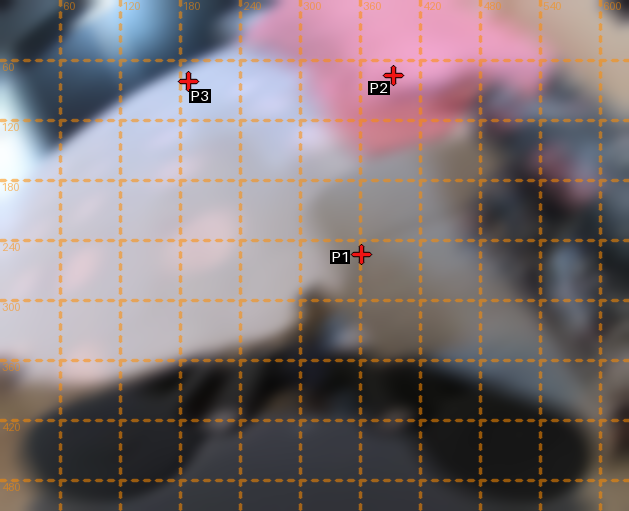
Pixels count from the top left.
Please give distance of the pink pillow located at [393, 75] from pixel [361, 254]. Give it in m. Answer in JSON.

{"estimate_m": 0.273}

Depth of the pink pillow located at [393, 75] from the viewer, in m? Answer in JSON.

{"estimate_m": 0.277}

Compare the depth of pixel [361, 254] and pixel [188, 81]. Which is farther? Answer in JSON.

{"estimate": "pixel [188, 81]"}

